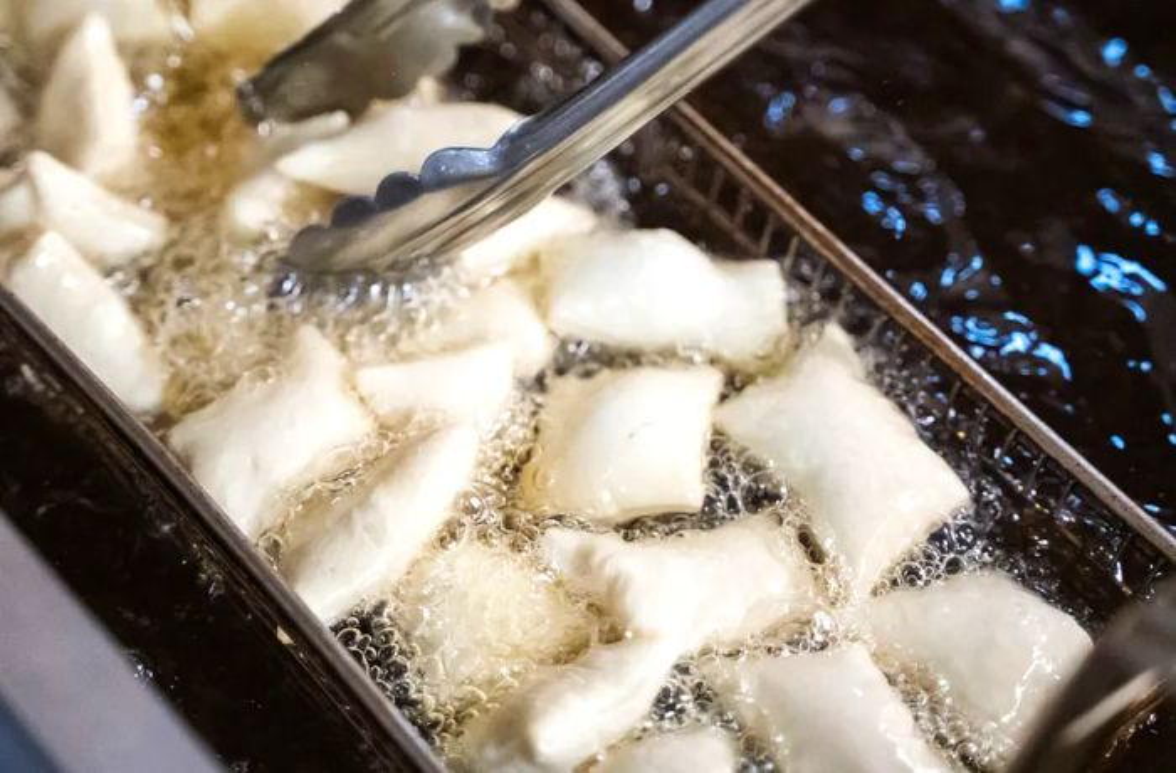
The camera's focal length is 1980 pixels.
Q1. What distance is the puffed dough square seen at (847, 459) from the camera at?
A1. 56.4 centimetres

